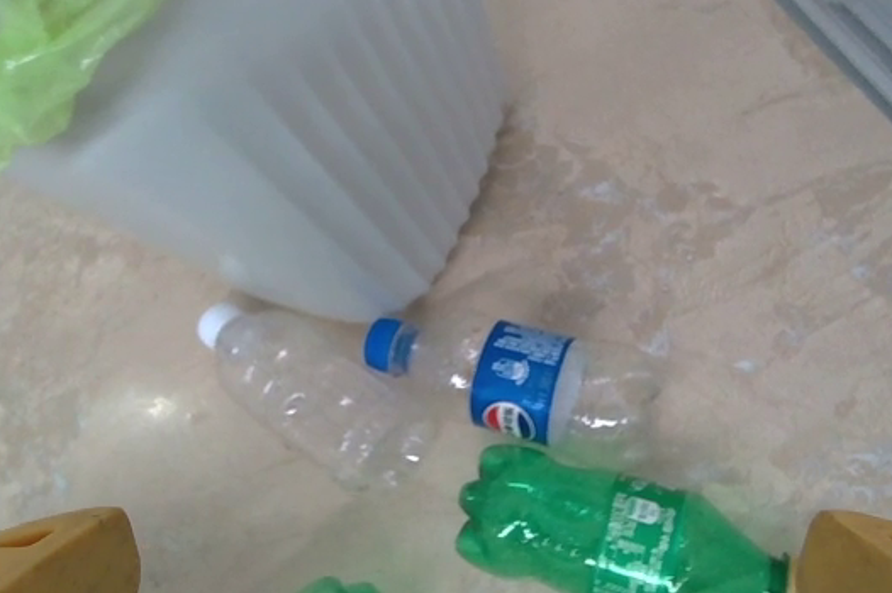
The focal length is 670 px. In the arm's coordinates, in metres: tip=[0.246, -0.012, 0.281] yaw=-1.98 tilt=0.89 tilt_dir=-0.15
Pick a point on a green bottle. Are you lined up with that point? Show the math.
Green bottle: pixel (645, 551)
Spot straight below the gripper: (621, 559)
Error right in the picture ≈ 0.010 m
Error up in the picture ≈ 0.003 m
Picture right, in the arm's axes = (cos(yaw), sin(yaw)) = (cos(-1.98), sin(-1.98)) = (-0.398, -0.917)
Picture up, in the arm's axes = (-sin(yaw), cos(yaw)) = (0.917, -0.398)
Move = error right * picture right + error up * picture up = 0.010 * (-0.398, -0.917) + 0.003 * (0.917, -0.398) = (-0.001, -0.010) m
Goal = tip + move = (0.246, -0.012) + (-0.001, -0.010) = (0.245, -0.022) m
Distance to move = sqrt((-0.001)^2 + (-0.010)^2) = 0.010 m
Lined up (within 0.02 m)? 0.010 < 0.02, so yes
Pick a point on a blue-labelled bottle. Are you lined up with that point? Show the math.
Blue-labelled bottle: pixel (536, 385)
Spot straight below the gripper: (621, 559)
Error right in the picture ≈ -0.035 m
Error up in the picture ≈ 0.078 m
Picture right, in the arm's axes = (cos(yaw), sin(yaw)) = (cos(-1.98), sin(-1.98)) = (-0.398, -0.917)
Picture up, in the arm's axes = (-sin(yaw), cos(yaw)) = (0.917, -0.398)
Move = error right * picture right + error up * picture up = -0.035 * (-0.398, -0.917) + 0.078 * (0.917, -0.398) = (0.085, 0.001) m
Goal = tip + move = (0.246, -0.012) + (0.085, 0.001) = (0.331, -0.011) m
Distance to move = sqrt(0.085^2 + 0.001^2) = 0.085 m
Lined up (within 0.02 m)? 0.085 >= 0.02, so no
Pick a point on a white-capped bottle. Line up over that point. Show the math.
White-capped bottle: pixel (287, 365)
Spot straight below the gripper: (621, 559)
Error right in the picture ≈ -0.184 m
Error up in the picture ≈ 0.105 m
Picture right, in the arm's axes = (cos(yaw), sin(yaw)) = (cos(-1.98), sin(-1.98)) = (-0.398, -0.917)
Picture up, in the arm's axes = (-sin(yaw), cos(yaw)) = (0.917, -0.398)
Move = error right * picture right + error up * picture up = -0.184 * (-0.398, -0.917) + 0.105 * (0.917, -0.398) = (0.170, 0.127) m
Goal = tip + move = (0.246, -0.012) + (0.170, 0.127) = (0.416, 0.115) m
Distance to move = sqrt(0.170^2 + 0.127^2) = 0.212 m
Lined up already (within 0.02 m)? 0.212 >= 0.02, so no
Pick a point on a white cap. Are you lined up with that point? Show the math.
White cap: pixel (223, 312)
Spot straight below the gripper: (621, 559)
Error right in the picture ≈ -0.231 m
Error up in the picture ≈ 0.142 m
Picture right, in the arm's axes = (cos(yaw), sin(yaw)) = (cos(-1.98), sin(-1.98)) = (-0.398, -0.917)
Picture up, in the arm's axes = (-sin(yaw), cos(yaw)) = (0.917, -0.398)
Move = error right * picture right + error up * picture up = -0.231 * (-0.398, -0.917) + 0.142 * (0.917, -0.398) = (0.222, 0.155) m
Goal = tip + move = (0.246, -0.012) + (0.222, 0.155) = (0.468, 0.143) m
Distance to move = sqrt(0.222^2 + 0.155^2) = 0.271 m
Lined up (within 0.02 m)? 0.271 >= 0.02, so no
